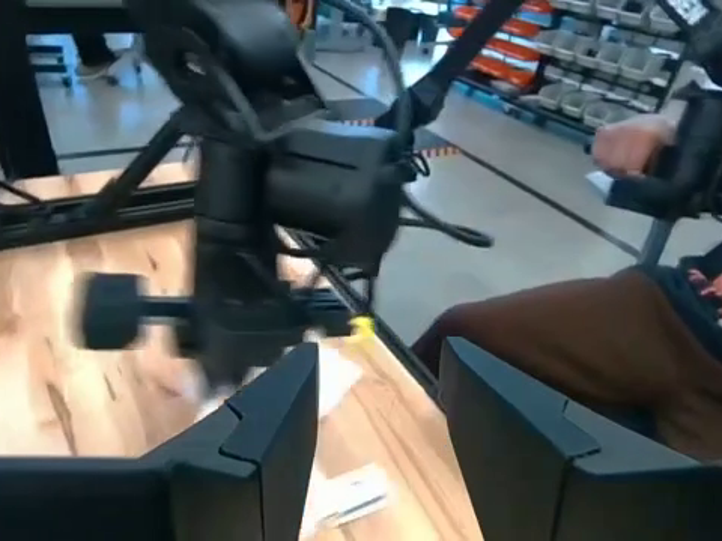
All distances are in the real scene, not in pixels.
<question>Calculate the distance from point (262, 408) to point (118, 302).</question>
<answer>About 262 millimetres, straight-line.</answer>
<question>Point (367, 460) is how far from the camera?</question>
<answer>Somewhere near 398 millimetres.</answer>
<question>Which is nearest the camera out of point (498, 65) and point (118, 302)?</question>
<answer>Point (118, 302) sits closer.</answer>
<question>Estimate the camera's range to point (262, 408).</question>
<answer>Close to 70 millimetres.</answer>
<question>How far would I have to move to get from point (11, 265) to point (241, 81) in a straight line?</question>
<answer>About 436 millimetres, straight-line.</answer>
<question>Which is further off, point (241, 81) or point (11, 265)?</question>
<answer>Farther: point (11, 265)</answer>
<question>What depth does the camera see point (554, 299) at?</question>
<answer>I'd estimate 807 millimetres.</answer>
